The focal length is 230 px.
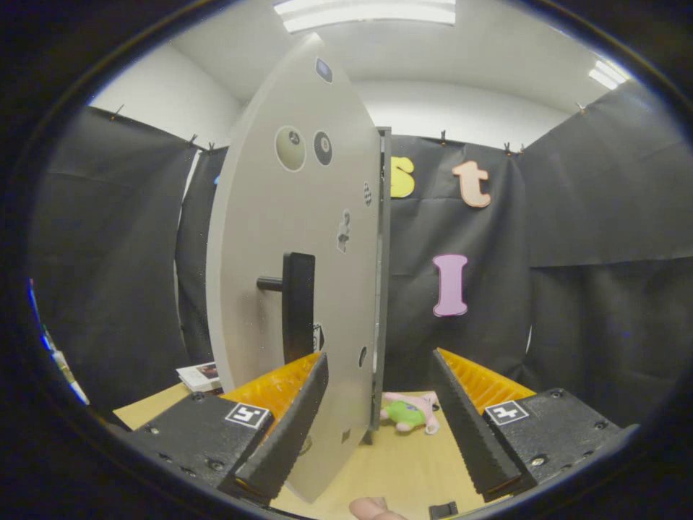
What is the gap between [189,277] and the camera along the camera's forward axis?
97.3 centimetres

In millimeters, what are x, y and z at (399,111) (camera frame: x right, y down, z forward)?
(313, -1106, 1181)

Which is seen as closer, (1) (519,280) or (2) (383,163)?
(2) (383,163)

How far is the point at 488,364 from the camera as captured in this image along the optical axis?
2.737 ft

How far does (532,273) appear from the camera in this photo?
0.789 m

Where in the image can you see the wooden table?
[399,469]

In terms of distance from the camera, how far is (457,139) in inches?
39.79

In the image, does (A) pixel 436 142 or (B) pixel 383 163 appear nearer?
(B) pixel 383 163

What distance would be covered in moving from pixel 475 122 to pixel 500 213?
77.9 centimetres

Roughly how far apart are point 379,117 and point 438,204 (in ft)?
2.658

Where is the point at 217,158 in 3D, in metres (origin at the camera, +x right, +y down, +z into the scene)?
(-0.746, -0.646, 1.037)

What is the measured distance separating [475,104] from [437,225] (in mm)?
1219

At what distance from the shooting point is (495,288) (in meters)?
0.869

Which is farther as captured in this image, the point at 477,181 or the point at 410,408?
the point at 477,181

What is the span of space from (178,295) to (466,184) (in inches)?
61.98

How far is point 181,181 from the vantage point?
0.929 meters

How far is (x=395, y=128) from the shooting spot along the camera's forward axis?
3.686 feet

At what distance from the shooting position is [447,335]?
90.9 centimetres
